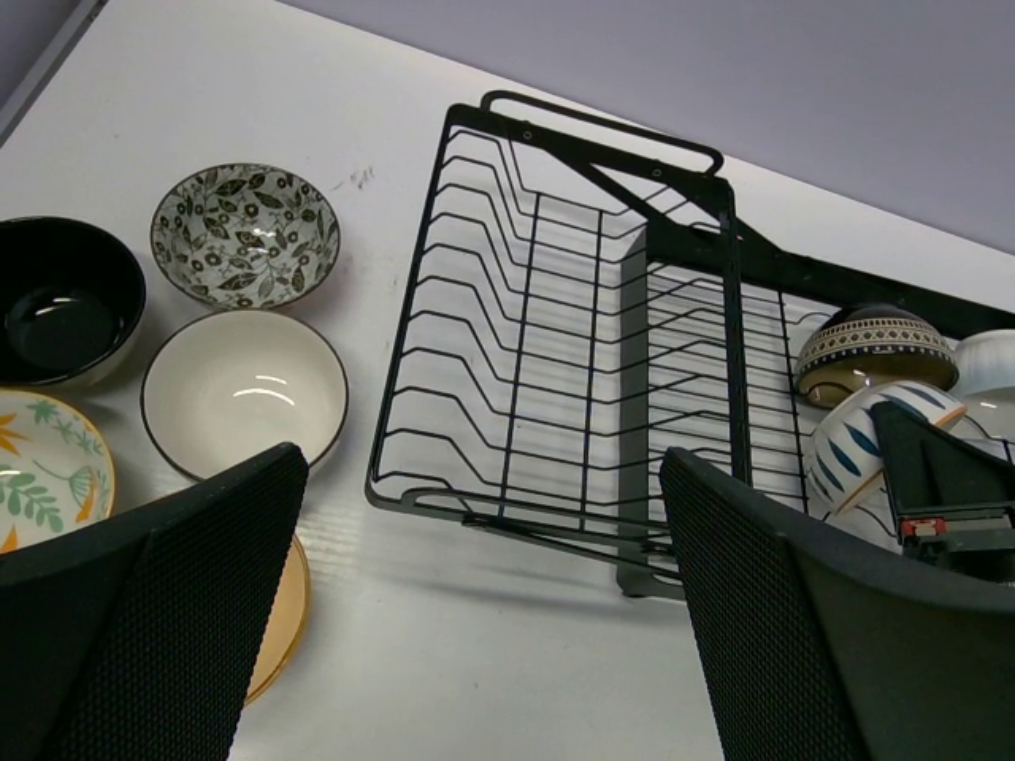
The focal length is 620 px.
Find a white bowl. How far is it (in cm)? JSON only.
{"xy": [245, 381], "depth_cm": 40.4}
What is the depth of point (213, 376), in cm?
39.3
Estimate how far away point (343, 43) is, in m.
0.57
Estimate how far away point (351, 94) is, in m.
0.55
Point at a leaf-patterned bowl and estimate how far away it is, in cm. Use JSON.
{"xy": [245, 233], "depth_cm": 45.4}
